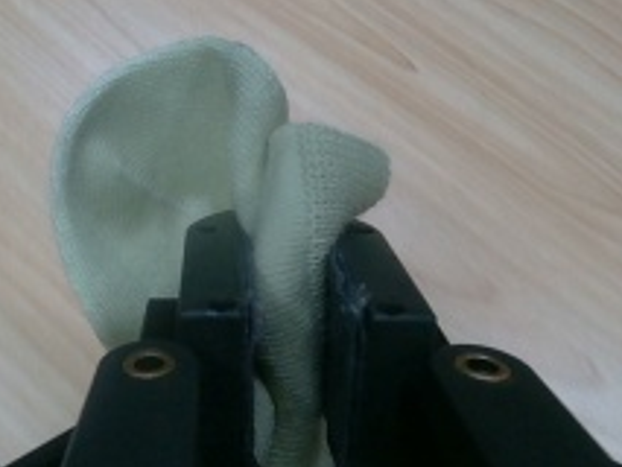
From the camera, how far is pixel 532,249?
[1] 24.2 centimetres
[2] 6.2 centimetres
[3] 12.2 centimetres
[1] 24.2 centimetres
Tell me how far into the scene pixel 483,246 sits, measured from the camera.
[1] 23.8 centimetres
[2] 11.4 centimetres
[1] 23.8 centimetres
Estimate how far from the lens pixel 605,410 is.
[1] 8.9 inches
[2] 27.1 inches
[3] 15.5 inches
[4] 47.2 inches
[1] 8.9 inches
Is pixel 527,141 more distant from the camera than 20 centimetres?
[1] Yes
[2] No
[1] Yes
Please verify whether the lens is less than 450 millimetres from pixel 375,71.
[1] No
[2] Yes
[2] Yes
